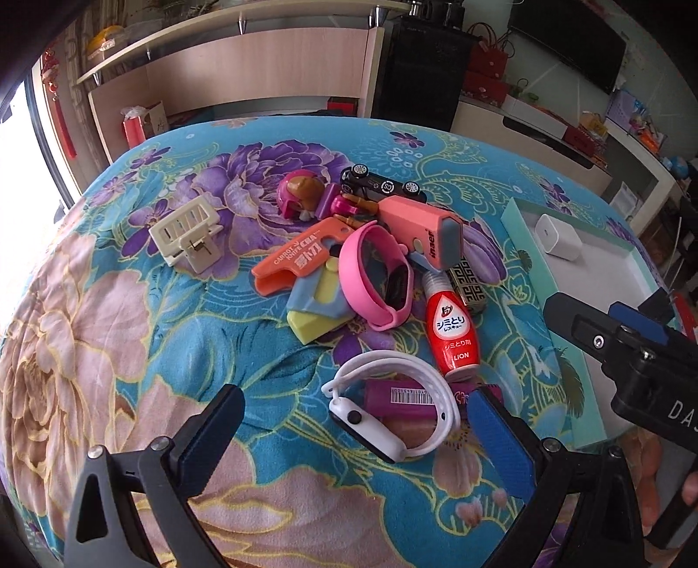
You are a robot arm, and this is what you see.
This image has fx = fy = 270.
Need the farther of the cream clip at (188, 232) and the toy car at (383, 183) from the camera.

The toy car.

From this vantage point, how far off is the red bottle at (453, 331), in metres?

0.141 m.

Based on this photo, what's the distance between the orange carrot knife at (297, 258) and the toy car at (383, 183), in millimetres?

97 mm.

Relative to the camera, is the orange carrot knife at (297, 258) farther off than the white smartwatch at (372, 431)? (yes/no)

Yes.

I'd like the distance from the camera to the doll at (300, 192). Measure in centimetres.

17.2 cm.

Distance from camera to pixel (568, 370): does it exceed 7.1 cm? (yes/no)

Yes.

